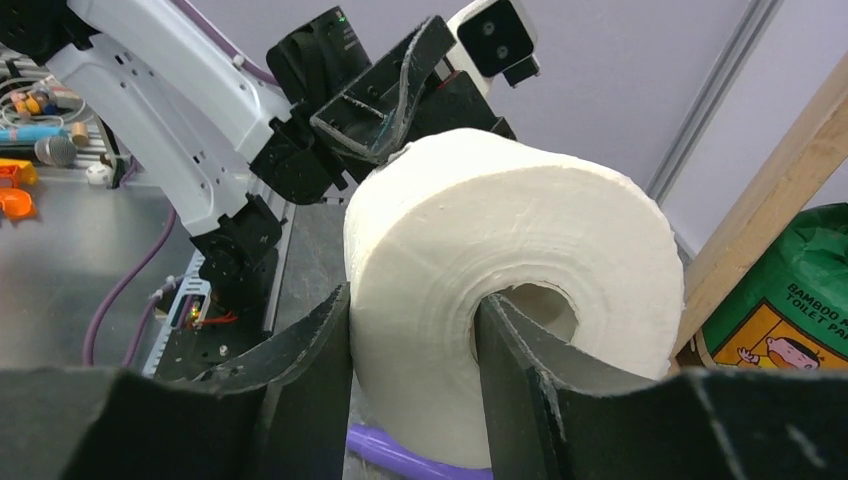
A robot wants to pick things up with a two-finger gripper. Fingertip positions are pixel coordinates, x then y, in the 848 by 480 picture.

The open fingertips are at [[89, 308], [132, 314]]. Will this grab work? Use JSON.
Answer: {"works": true}

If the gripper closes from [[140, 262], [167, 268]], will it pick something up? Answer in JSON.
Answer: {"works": false, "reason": "off_balance"}

